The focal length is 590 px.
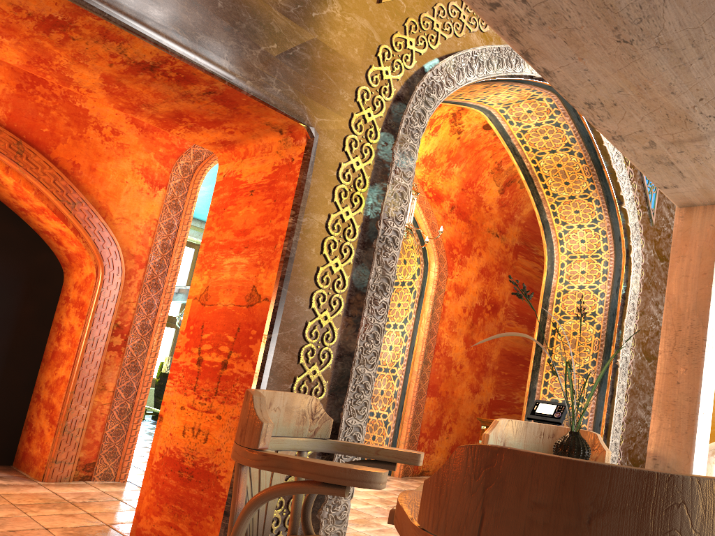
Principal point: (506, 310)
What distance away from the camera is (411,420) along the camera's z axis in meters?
8.68

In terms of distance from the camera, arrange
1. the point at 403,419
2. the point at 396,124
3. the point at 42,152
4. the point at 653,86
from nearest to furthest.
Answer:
the point at 653,86 < the point at 396,124 < the point at 42,152 < the point at 403,419

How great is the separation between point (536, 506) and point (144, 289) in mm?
6091

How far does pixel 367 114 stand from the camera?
3.96 meters

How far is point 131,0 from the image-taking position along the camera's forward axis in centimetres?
282

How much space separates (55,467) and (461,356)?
552cm

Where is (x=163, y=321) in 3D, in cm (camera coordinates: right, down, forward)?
(-336, 11, 592)

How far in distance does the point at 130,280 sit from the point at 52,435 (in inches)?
60.1

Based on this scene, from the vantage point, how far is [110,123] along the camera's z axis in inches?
219

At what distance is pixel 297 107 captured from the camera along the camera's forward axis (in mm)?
3544

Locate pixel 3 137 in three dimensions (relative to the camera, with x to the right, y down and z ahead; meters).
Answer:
(-4.15, -1.43, 4.93)

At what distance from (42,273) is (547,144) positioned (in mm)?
5310

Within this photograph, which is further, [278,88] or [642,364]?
[642,364]

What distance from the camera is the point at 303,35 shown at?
3.56 meters

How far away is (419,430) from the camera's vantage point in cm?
895

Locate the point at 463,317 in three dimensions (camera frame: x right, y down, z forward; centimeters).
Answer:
(-61, 12, 965)

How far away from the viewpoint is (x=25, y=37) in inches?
119

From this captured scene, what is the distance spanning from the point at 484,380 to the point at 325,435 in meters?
7.84

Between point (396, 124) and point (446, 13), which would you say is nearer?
point (396, 124)

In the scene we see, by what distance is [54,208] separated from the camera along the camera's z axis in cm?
526

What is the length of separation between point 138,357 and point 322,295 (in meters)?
3.24

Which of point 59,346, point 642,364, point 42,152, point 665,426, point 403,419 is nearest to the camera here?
point 665,426

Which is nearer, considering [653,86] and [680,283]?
[653,86]
